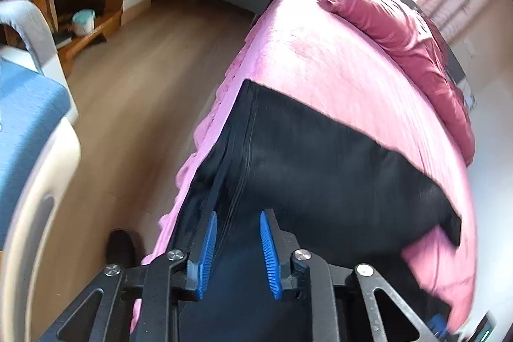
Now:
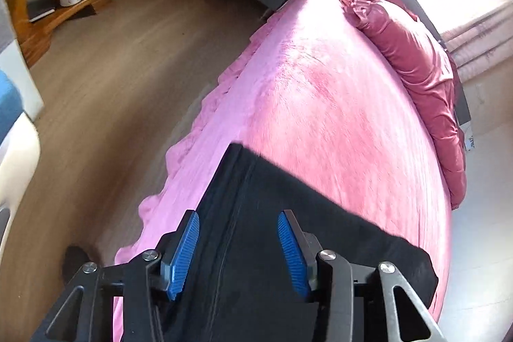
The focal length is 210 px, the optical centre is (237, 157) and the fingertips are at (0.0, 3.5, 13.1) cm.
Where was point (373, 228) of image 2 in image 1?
[361, 135]
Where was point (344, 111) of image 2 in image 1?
[322, 65]
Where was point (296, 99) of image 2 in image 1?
[282, 59]
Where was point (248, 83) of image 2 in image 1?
[248, 61]
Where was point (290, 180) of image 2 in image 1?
[286, 99]
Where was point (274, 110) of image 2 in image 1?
[268, 66]
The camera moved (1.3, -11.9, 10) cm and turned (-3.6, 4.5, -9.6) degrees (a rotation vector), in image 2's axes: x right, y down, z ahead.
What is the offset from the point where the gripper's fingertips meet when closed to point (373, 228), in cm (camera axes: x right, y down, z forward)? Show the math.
In image 1: (361, 135)
Lens distortion: too large to triangulate
Depth by eye ≈ 22.9 cm
Right of the camera ≈ 18.4 cm
Down from the camera ≈ 9.6 cm
From the fingertips = (right, down, depth) - fingertips = (18.4, 9.6, 22.9) - (0.0, 3.5, 13.1) = (18.4, 6.1, 9.8) cm
Between the fingers? no
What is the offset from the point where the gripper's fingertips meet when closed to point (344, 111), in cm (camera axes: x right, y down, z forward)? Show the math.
In image 1: (322, 65)
Lens distortion: too large to triangulate
Depth by eye ≈ 29.4 cm
Right of the camera ≈ 16.8 cm
Down from the camera ≈ -7.2 cm
From the fingertips = (right, down, depth) - fingertips = (16.8, -7.2, 29.4) - (0.0, 3.5, 13.1) = (16.8, -10.7, 16.3) cm
Between the fingers? no
